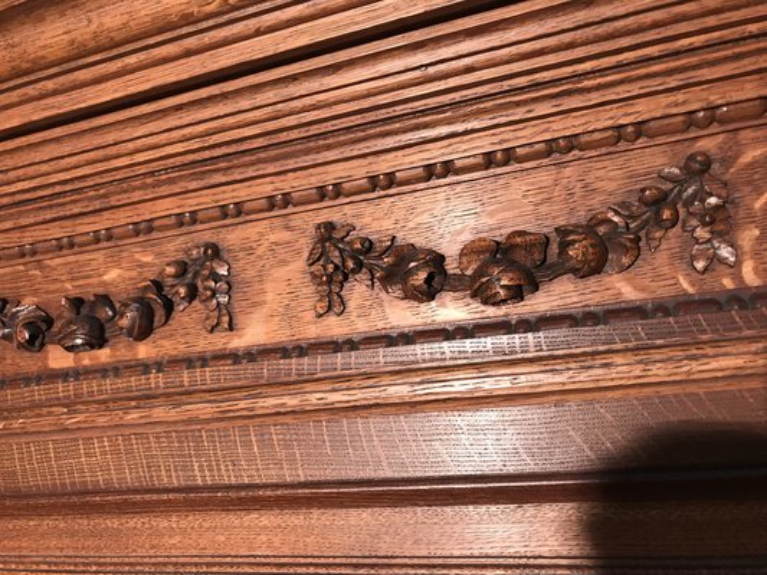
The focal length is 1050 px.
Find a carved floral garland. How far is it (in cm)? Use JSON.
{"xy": [531, 247], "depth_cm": 75.9}
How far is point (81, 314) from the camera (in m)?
0.89
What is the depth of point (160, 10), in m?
0.75
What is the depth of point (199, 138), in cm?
82.1
